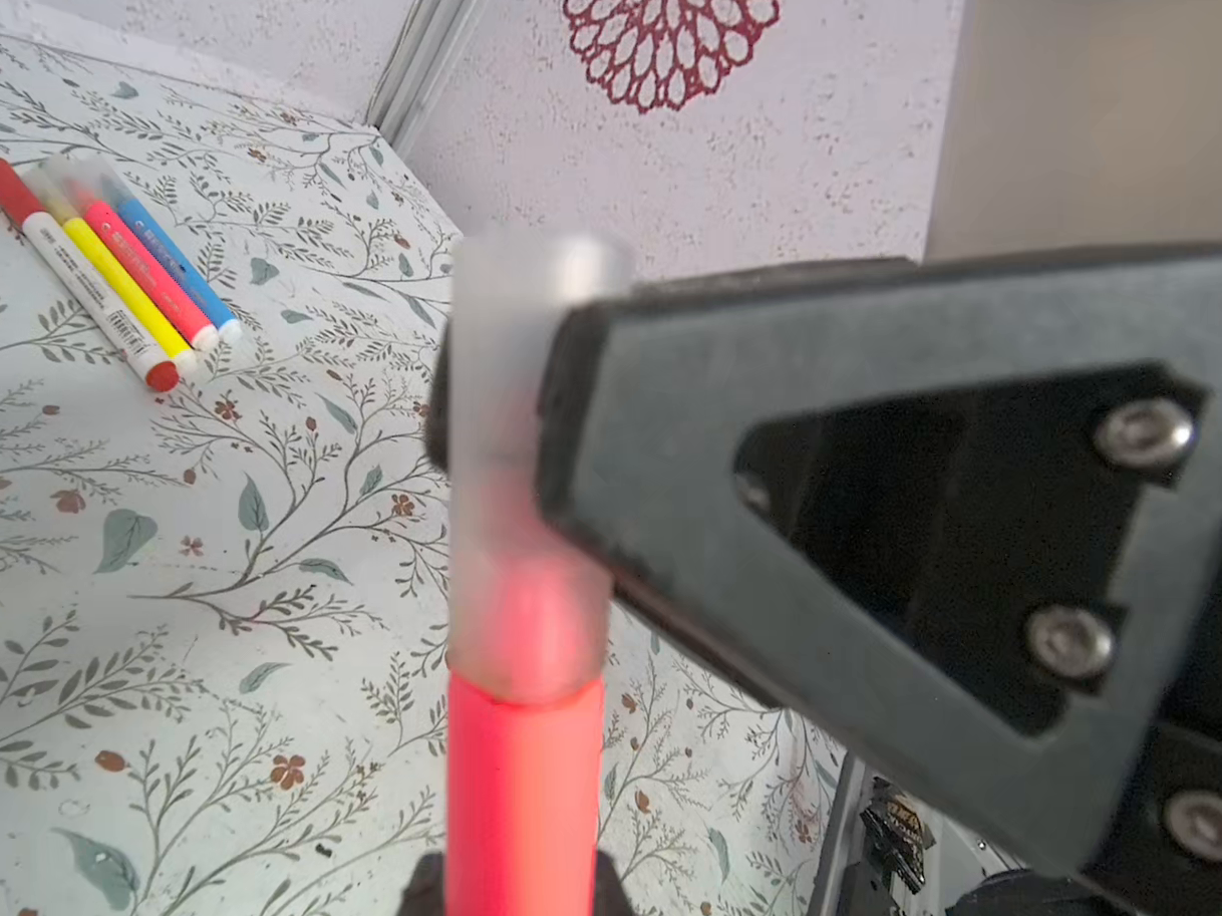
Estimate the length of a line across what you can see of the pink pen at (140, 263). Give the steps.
Physical size ≈ 13.4 cm
Endpoints: (48, 158), (212, 346)
Apparent size = √((212 − 48)² + (346 − 158)²) = 249 px
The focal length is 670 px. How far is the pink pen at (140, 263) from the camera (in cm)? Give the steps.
Distance from the camera = focal length × physical size / apparent size = 670 × 13.4 / 249 = 36.1 cm
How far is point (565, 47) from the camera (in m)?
0.65
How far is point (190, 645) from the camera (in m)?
0.28
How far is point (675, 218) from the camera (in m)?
0.63
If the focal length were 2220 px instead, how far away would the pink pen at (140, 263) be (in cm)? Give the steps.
Distance from the camera = focal length × physical size / apparent size = 2220 × 13.4 / 249 = 119.5 cm
